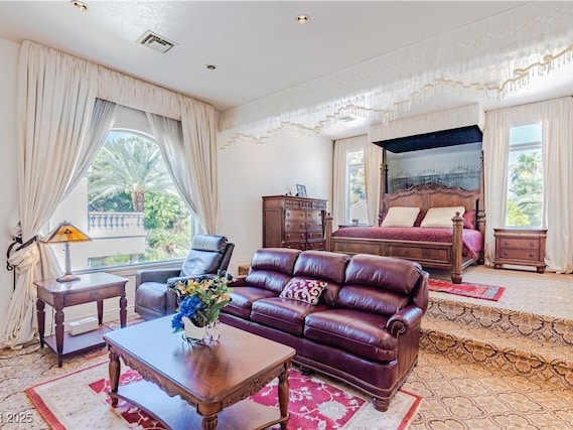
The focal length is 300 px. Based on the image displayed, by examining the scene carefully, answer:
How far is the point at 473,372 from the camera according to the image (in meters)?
2.57

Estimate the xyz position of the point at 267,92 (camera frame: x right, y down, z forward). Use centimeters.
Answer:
(-26, -170, 422)

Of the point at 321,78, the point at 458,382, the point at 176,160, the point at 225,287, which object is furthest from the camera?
the point at 176,160

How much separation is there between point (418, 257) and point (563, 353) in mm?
1883

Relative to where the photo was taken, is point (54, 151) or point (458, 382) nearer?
point (458, 382)

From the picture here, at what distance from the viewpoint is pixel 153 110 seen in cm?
409

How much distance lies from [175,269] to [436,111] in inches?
200

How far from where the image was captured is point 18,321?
314 centimetres

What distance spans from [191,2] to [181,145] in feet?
7.67

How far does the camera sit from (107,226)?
3953mm

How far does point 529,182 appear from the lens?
16.9 feet

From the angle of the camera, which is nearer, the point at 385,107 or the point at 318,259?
the point at 318,259

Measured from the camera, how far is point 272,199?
5.77 meters

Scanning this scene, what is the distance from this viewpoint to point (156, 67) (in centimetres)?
359

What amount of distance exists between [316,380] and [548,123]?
5.56 metres

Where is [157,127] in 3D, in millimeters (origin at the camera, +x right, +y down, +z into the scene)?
(-1789, -1222, 4313)

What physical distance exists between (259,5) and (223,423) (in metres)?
3.00

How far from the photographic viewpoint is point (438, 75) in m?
2.92

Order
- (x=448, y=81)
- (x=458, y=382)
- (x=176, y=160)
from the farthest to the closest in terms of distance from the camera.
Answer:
(x=176, y=160) → (x=448, y=81) → (x=458, y=382)

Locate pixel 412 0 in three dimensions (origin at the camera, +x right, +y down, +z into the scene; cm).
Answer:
(100, -169, 236)

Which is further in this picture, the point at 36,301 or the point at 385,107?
the point at 385,107

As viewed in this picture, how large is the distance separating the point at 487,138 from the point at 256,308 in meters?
5.27

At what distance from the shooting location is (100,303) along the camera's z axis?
136 inches
